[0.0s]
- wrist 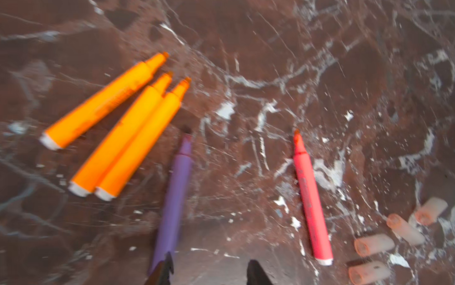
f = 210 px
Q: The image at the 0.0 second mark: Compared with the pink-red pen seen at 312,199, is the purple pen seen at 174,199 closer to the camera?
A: Yes
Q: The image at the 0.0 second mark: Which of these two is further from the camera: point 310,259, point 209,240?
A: Point 310,259
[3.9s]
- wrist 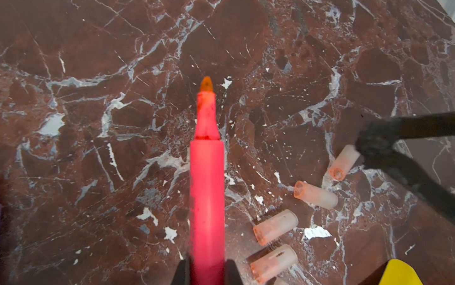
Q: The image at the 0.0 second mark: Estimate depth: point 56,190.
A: 149 millimetres
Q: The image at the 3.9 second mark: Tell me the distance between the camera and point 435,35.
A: 350 millimetres
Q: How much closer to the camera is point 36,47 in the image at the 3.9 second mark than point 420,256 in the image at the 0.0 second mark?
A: 85 millimetres
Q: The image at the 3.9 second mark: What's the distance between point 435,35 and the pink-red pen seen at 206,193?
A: 443 millimetres
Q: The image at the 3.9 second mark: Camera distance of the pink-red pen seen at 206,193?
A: 84 millimetres
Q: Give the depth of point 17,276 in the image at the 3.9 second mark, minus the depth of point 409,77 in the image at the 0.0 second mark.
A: -204 millimetres
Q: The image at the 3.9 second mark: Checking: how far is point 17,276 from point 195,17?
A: 256 millimetres
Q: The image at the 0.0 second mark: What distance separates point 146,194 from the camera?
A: 171 millimetres
